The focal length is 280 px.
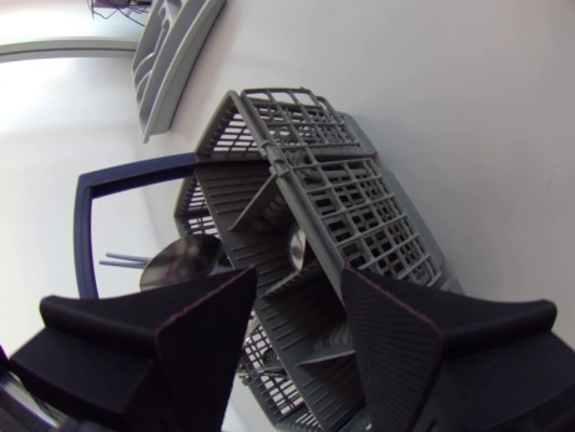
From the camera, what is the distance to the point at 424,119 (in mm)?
182

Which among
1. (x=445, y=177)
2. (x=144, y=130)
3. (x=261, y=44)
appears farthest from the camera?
(x=144, y=130)

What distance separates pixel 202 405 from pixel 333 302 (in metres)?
0.139

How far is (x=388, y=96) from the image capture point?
0.655 ft

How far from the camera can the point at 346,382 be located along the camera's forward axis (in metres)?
0.161

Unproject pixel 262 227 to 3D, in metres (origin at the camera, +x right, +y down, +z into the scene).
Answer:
(-0.017, 0.008, 0.192)

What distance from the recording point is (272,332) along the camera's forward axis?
0.162m

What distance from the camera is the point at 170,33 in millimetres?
401

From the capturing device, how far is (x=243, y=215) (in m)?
0.176

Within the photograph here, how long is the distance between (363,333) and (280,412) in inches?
6.52

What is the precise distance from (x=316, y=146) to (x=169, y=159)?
0.103 m

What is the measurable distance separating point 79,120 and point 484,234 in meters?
1.107

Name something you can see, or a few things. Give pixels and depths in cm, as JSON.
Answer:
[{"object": "dark spoon bowl", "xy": [178, 260], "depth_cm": 14.3}]

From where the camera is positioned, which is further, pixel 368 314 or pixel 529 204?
pixel 529 204

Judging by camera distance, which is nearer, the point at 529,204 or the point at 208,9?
the point at 529,204

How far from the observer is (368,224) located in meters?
0.146

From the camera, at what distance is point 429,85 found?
0.173 meters

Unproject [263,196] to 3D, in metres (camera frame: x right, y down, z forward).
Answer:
(-0.014, -0.011, 0.165)
